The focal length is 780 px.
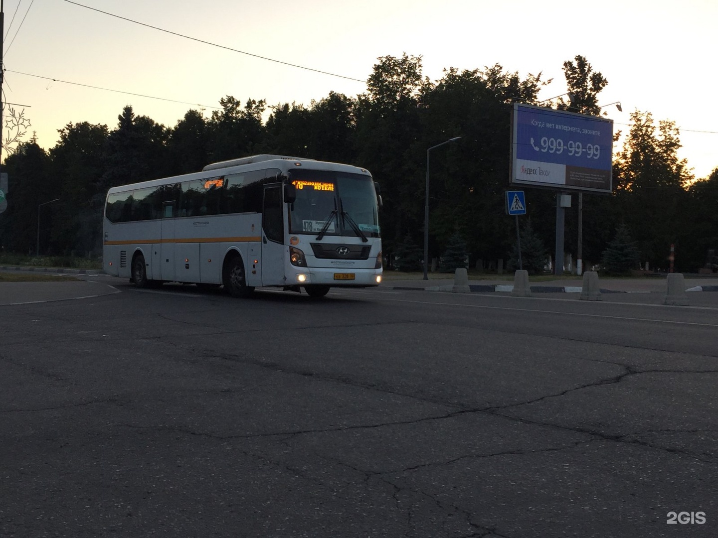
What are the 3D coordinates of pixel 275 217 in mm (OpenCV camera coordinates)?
(-1873, -1157, 17406)

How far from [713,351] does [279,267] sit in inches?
393

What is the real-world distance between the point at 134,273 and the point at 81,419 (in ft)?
63.1

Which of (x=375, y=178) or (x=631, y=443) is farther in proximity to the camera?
(x=375, y=178)

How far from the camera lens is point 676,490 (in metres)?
3.98

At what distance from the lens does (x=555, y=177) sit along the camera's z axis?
3778 cm

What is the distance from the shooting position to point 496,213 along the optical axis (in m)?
59.4

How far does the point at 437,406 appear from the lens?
239 inches

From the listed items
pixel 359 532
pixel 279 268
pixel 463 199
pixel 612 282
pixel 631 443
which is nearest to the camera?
pixel 359 532

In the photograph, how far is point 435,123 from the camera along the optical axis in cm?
6550

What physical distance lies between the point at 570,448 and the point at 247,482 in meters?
2.03

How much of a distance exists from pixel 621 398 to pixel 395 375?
6.87ft

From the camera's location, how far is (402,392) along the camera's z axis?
261 inches

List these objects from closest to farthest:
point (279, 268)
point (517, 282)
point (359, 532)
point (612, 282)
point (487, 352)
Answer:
point (359, 532) < point (487, 352) < point (279, 268) < point (517, 282) < point (612, 282)

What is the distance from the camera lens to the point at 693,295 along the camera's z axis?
2364 centimetres

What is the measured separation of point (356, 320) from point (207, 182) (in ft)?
30.6

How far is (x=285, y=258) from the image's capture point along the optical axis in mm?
17000

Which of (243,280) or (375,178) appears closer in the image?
(243,280)

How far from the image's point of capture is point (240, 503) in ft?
12.5

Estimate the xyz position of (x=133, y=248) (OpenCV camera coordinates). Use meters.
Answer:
(-7.08, -0.63, 24.36)

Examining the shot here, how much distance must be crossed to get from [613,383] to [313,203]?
36.9 feet

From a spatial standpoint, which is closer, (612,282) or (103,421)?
(103,421)

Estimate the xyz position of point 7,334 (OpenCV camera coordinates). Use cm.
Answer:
(-490, 91, 1081)
